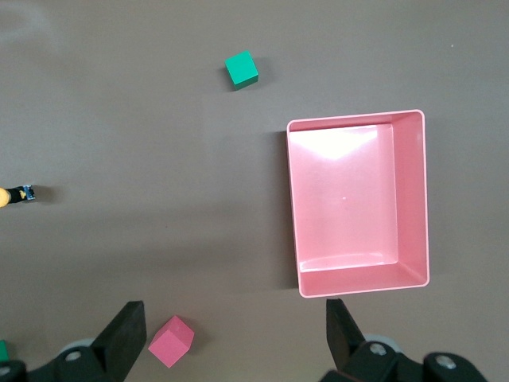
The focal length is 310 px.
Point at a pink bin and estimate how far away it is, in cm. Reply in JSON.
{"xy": [358, 166], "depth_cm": 63.6}
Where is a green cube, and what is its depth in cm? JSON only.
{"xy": [241, 67], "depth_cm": 56.7}
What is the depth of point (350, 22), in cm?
60.3
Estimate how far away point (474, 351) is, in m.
0.686
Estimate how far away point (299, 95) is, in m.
0.619
